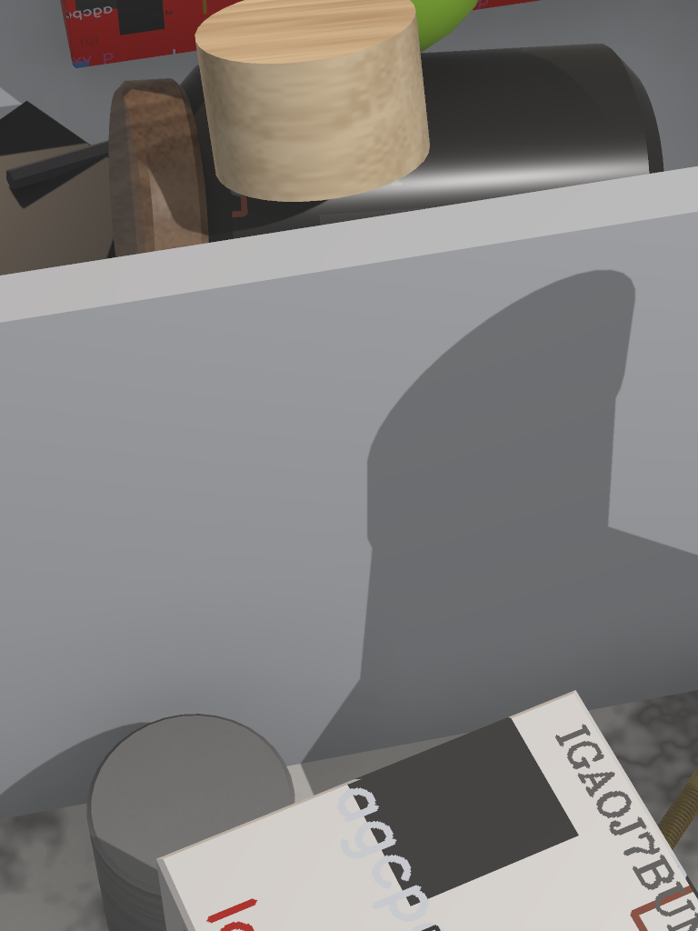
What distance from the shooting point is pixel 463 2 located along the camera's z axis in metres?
0.544

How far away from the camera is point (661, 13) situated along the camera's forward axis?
695 millimetres

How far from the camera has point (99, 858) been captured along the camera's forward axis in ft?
1.581

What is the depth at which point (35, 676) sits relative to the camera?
19.37 inches

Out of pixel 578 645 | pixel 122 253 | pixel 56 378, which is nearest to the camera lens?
pixel 56 378

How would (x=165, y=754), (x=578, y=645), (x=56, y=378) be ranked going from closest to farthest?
(x=56, y=378), (x=165, y=754), (x=578, y=645)

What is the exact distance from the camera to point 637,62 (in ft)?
2.238

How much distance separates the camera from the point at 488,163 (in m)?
0.550

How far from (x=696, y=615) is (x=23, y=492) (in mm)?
168

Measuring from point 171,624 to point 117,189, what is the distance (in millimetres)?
138

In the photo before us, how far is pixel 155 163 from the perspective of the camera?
0.537m

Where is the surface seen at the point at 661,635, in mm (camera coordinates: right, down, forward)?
(71, 39, 532)

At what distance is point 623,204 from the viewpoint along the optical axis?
1.375ft

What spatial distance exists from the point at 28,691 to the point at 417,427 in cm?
10.8

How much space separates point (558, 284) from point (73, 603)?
0.122 m

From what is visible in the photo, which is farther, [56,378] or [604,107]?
[604,107]

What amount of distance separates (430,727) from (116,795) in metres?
0.089

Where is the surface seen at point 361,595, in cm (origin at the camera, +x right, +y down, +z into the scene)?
(0.3, 2.8, 49.3)

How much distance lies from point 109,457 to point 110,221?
19.0cm

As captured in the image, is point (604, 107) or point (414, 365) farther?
point (604, 107)

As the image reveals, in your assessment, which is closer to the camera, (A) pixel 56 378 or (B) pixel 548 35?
(A) pixel 56 378

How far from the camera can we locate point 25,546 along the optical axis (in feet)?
1.493

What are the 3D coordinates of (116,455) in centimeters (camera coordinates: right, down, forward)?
(-4.4, -0.2, 43.8)
